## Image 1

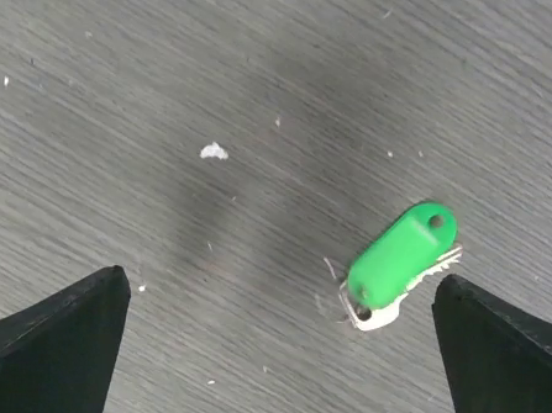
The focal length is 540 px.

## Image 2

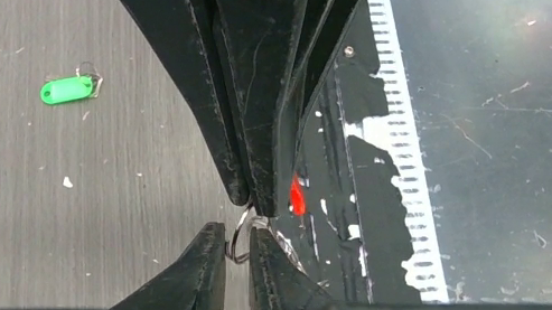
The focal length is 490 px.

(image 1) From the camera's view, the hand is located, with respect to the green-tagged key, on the left.
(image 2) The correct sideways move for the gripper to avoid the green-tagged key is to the right.
